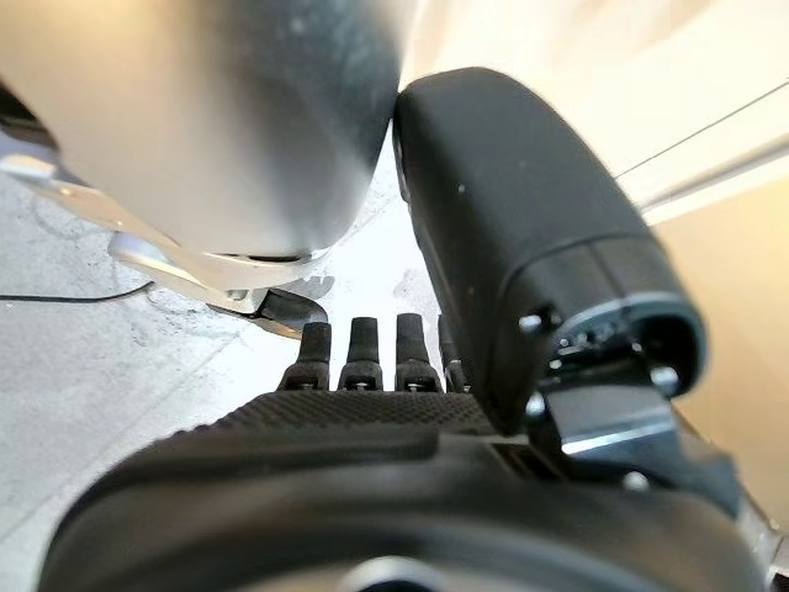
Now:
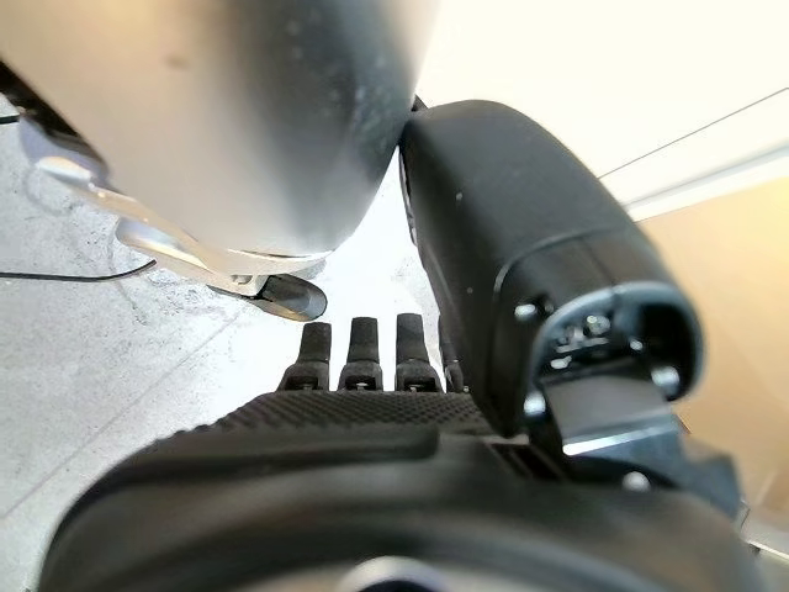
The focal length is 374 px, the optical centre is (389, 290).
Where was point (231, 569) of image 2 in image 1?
on the gripper
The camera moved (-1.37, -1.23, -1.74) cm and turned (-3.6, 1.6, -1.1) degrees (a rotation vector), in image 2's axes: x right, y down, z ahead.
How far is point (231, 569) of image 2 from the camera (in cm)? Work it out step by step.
Same point in image 1: it moves with the camera, so can't triangulate
Depth by eye ≈ 3.9 cm
